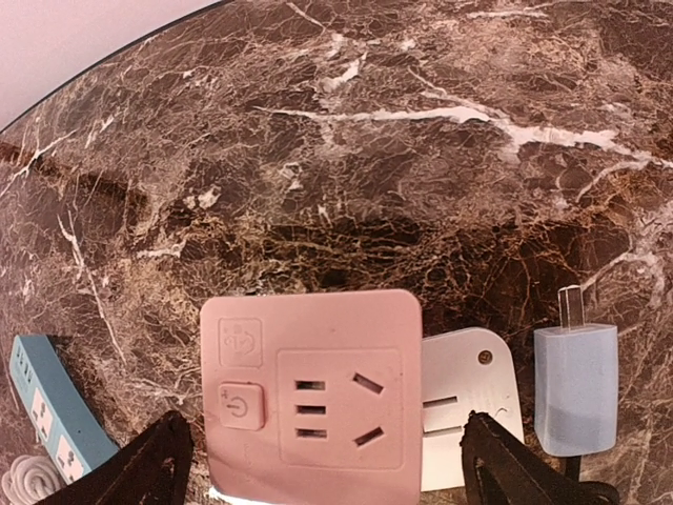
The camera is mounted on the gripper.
To keep the blue power strip from colliding with the pink square socket, which sideways direction in the image should it not be moved, left or right?
Options: left | right
Answer: right
To have a horizontal scan of the image reach the blue power strip before the pink square socket, should it begin at the right or left edge?
Options: left | right
Answer: left
If a point cloud filter discards everything nearer than a cutoff distance, which of the blue power strip or the pink square socket could survive while the other is cut?
Options: the pink square socket | the blue power strip
Answer: the blue power strip
